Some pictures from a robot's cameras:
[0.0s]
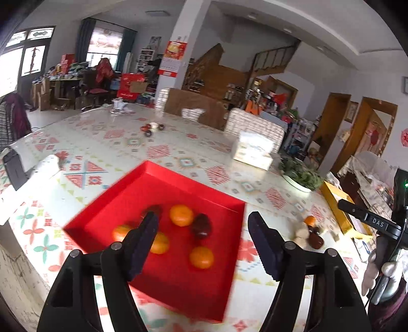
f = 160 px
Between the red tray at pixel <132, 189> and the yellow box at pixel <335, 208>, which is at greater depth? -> the yellow box
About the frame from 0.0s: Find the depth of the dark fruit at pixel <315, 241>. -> 27.6 cm
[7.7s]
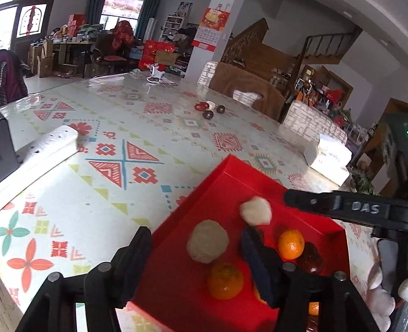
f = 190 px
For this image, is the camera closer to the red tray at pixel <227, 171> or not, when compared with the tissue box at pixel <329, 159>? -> yes
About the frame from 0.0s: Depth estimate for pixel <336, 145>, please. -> 227.3 cm
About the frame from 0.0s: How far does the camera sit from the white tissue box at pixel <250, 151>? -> 52.2 cm
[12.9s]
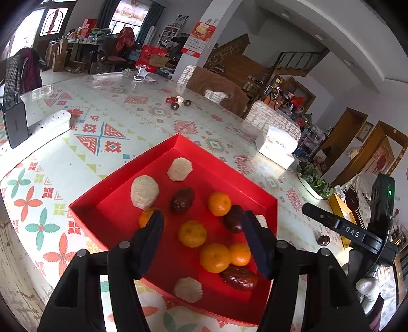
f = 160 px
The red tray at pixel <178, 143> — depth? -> 30.3 cm
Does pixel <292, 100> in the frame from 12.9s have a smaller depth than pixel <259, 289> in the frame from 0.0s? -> no
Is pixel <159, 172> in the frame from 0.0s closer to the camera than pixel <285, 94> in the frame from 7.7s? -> yes
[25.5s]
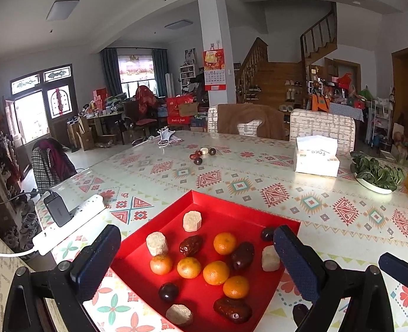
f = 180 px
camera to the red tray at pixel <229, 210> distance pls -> 34.3 cm
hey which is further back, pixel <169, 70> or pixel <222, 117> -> pixel <169, 70>
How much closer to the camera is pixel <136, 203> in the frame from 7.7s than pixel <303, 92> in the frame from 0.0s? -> 348.8 cm
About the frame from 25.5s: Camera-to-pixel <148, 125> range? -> 346.3 cm
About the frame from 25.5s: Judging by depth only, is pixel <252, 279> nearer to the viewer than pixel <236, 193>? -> yes
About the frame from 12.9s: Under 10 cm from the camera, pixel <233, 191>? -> no
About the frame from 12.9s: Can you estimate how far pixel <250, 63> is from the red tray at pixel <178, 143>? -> 460.6 cm
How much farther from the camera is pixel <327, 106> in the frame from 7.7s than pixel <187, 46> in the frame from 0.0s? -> 52.5 cm
